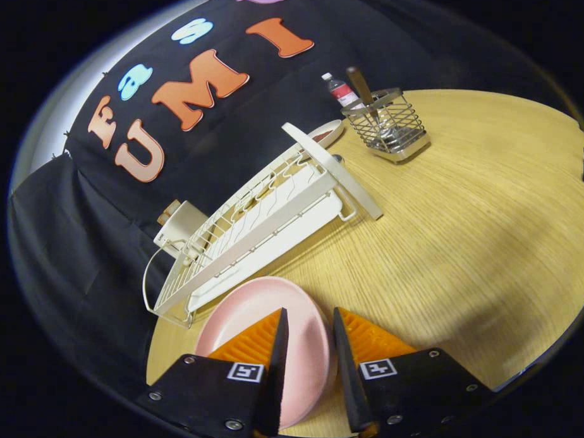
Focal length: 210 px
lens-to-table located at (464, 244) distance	11.3 cm
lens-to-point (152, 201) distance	86.5 cm
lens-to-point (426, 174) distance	19.6 cm
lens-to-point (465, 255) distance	10.6 cm
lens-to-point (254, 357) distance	7.7 cm
